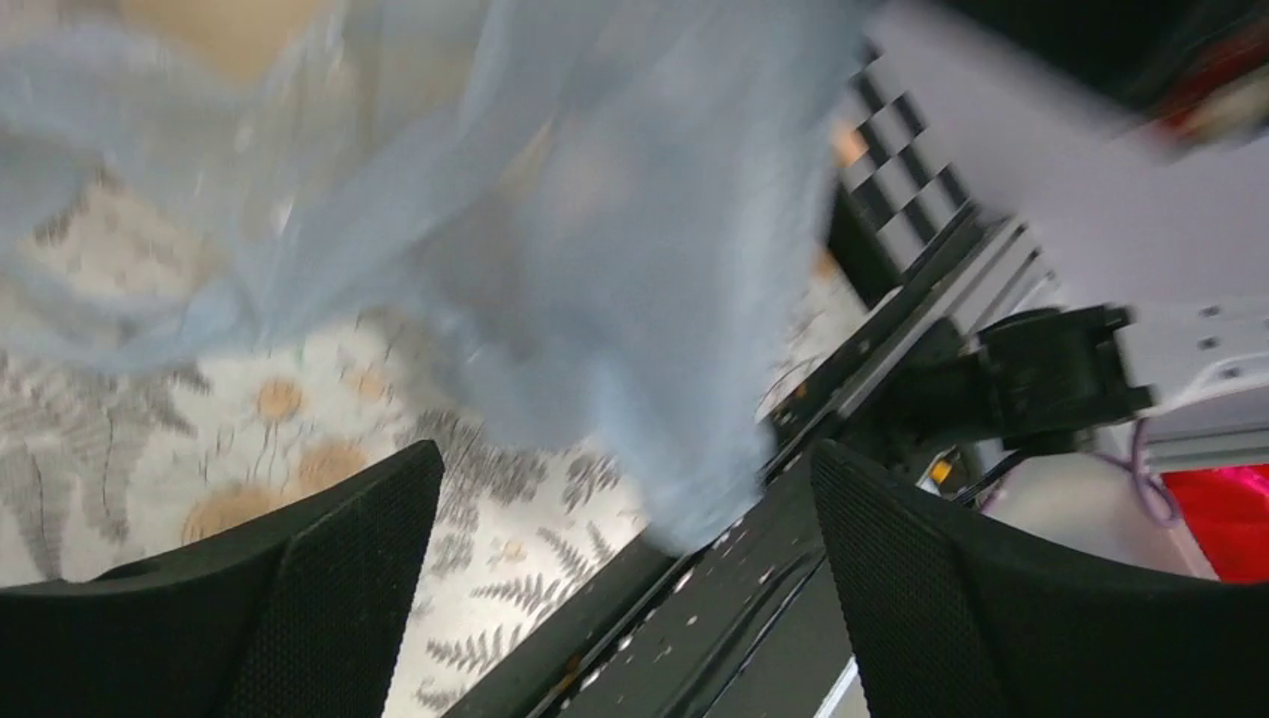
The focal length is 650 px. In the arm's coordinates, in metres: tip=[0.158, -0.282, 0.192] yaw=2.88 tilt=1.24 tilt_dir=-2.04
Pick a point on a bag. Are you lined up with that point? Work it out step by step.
Bag: pixel (297, 105)
Going straight down, the gripper lands at: (429, 508)
Gap right in the picture ~ -0.084 m
Gap up in the picture ~ 0.179 m
Picture right, in the arm's axes = (cos(yaw), sin(yaw)) = (cos(2.88), sin(2.88)) = (-0.966, 0.259)
Picture up, in the arm's axes = (-sin(yaw), cos(yaw)) = (-0.259, -0.966)
Move = gap right * picture right + gap up * picture up = -0.084 * (-0.966, 0.259) + 0.179 * (-0.259, -0.966) = (0.035, -0.195) m
Target = tip + move = (0.158, -0.282) + (0.035, -0.195) = (0.193, -0.477) m
Distance to move = sqrt(0.035**2 + (-0.195)**2) = 0.198 m
Lined up (within 0.02 m)? 0.198 >= 0.02, so no
